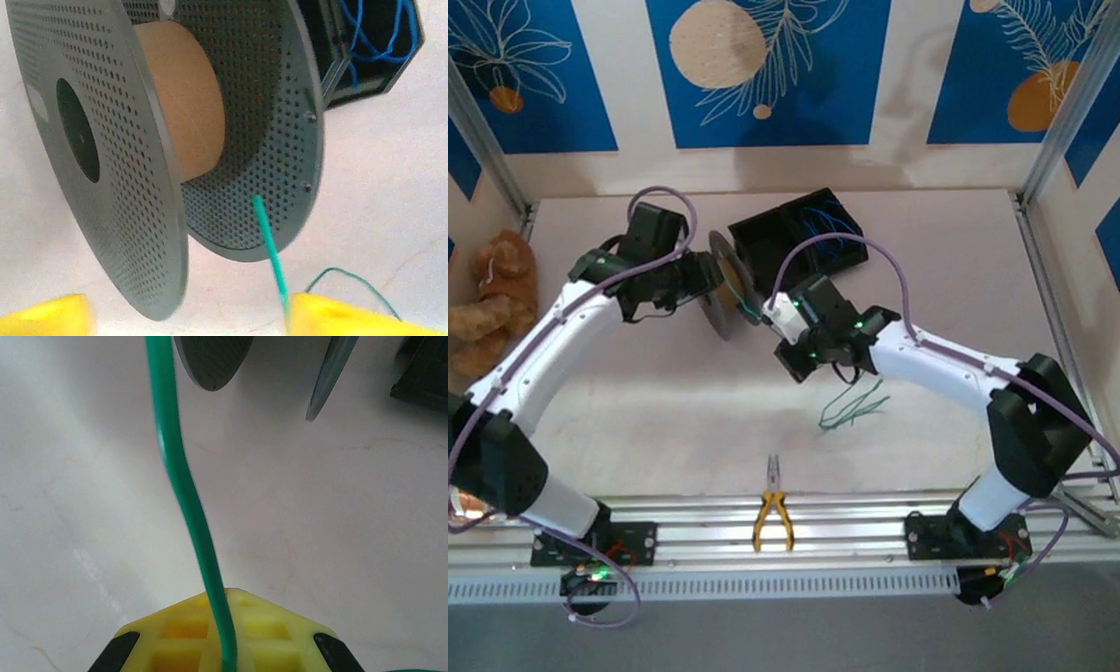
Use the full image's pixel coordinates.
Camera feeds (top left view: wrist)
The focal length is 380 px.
How far is it, along the gripper's heading, from the fingertips to the black box at x=369, y=75? [centimetres] -> About 31.4 centimetres.
Which way is the black box at x=369, y=75, left or right of the gripper jaws? -> Right.
